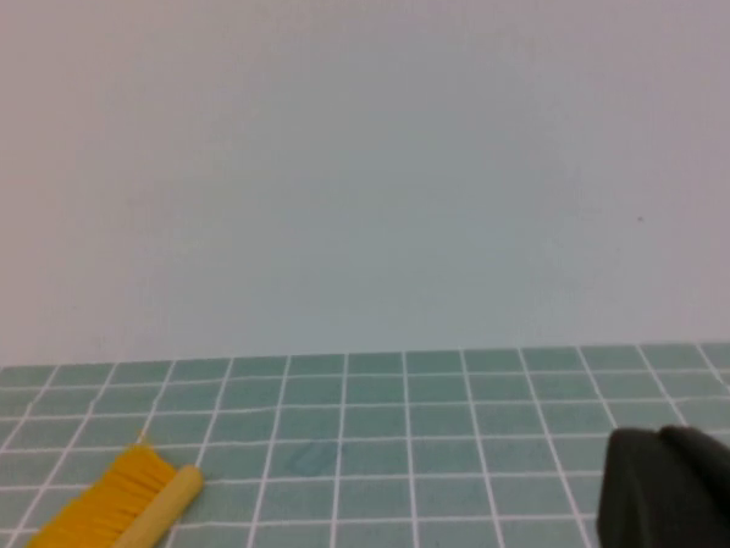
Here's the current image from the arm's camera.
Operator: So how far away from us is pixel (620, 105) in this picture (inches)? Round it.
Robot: 19 inches.
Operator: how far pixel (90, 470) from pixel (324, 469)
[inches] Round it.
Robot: 6 inches.
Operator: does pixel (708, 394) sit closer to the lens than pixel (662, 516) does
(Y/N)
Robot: N.
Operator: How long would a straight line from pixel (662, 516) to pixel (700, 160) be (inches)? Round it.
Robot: 19 inches.
